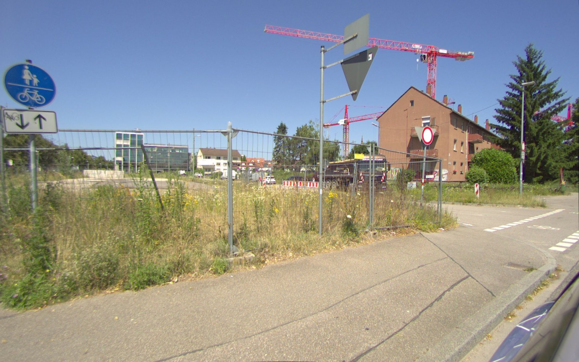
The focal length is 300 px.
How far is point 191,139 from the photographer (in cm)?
5266

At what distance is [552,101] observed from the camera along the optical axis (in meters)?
38.6

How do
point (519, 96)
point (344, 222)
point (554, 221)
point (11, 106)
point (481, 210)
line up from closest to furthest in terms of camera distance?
1. point (11, 106)
2. point (344, 222)
3. point (554, 221)
4. point (481, 210)
5. point (519, 96)

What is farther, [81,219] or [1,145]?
[1,145]

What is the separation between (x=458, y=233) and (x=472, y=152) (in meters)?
41.7

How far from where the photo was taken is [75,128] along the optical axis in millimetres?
4235

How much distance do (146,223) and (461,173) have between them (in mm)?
43852

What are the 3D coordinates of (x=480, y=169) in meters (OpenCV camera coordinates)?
(21.85, -0.84, 33.51)

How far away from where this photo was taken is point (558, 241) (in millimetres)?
7304

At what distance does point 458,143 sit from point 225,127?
41842mm

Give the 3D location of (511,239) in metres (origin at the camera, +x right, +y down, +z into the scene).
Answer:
(5.49, 1.45, 7.28)

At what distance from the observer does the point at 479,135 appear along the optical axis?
42696 millimetres

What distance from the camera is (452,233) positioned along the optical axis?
7620 millimetres

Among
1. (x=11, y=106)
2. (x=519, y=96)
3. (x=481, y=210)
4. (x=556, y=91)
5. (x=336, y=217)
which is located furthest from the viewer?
(x=519, y=96)

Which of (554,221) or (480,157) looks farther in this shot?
(480,157)

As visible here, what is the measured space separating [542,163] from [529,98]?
7874 millimetres

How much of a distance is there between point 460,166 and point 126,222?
143ft

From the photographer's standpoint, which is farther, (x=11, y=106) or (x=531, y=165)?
(x=531, y=165)

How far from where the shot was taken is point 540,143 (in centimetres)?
3806

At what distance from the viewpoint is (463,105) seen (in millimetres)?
54520

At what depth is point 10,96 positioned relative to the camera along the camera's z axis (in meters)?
4.21

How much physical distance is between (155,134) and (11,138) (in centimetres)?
8377

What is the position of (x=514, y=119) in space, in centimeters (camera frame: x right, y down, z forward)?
(2840, -695, 3711)
